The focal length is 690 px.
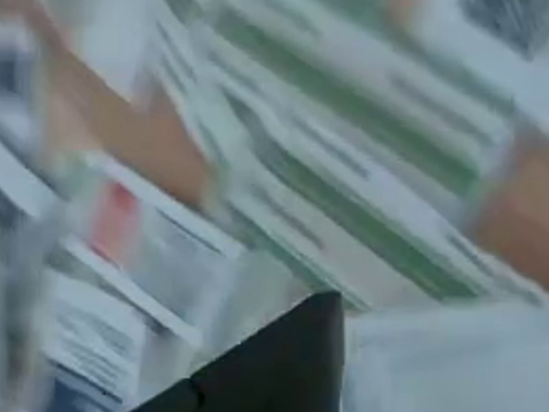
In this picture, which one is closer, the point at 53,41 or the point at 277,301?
the point at 277,301

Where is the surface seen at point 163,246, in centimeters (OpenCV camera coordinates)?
(-2.9, 1.1, 20.0)

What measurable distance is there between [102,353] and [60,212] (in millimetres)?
45

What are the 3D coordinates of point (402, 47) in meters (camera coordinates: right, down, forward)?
(0.029, -0.036, 0.155)

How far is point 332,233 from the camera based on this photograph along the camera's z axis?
0.541 feet

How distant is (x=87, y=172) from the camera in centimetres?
22.1

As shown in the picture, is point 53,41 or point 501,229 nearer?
point 501,229

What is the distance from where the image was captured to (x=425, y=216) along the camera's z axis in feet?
0.492

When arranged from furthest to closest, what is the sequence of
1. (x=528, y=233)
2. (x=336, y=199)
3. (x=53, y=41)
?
1. (x=53, y=41)
2. (x=336, y=199)
3. (x=528, y=233)

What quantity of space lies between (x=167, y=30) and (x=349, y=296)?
9.3cm

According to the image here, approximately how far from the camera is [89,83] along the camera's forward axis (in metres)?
0.222

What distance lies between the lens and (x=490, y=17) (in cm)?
14.1

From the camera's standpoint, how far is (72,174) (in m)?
0.224

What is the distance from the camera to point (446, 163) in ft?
0.484

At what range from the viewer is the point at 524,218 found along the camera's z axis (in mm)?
137

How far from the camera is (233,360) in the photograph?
8.3 cm

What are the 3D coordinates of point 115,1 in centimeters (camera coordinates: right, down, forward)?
(-4.5, -6.0, 21.5)

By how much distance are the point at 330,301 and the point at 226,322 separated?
0.086m

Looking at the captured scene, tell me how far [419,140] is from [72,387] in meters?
0.136

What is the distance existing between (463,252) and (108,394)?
121 mm

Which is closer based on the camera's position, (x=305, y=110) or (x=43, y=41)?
(x=305, y=110)

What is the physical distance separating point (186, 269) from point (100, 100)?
6.1 cm

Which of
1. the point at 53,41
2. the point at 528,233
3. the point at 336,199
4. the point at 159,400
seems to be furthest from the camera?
the point at 53,41
